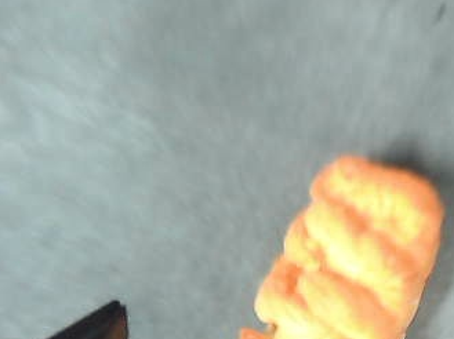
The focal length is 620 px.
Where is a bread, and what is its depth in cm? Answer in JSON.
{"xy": [337, 302], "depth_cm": 22.8}
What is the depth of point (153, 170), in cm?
31.8
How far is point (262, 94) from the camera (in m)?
0.31
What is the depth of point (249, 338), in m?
0.24
